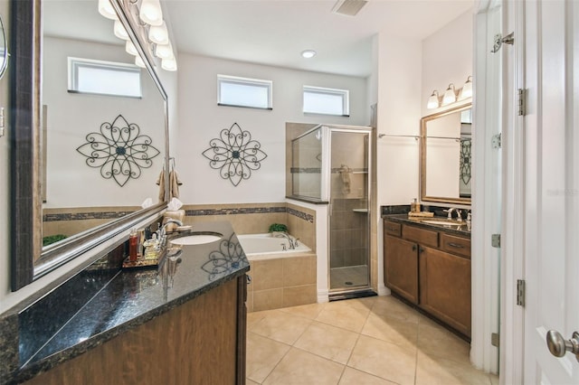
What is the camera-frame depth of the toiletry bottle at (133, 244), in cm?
115.7
